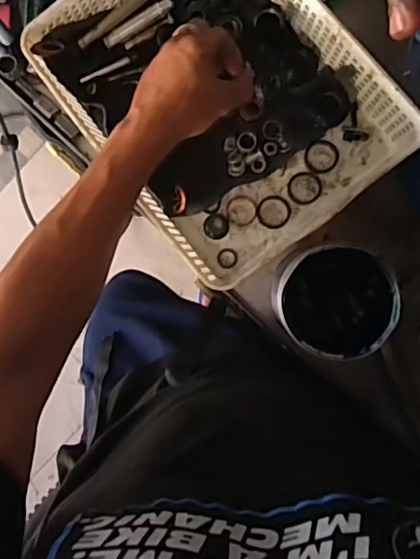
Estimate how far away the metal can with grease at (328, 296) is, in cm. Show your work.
Opposite edges: (272, 303), (401, 303)
Real span: about 12.2 cm
Apparent span = 401 - 272 = 129 px
Focal length: about 560 px
Depth = focal length * real span / apparent span = 560 * 12.2 / 129 = 53.0 cm
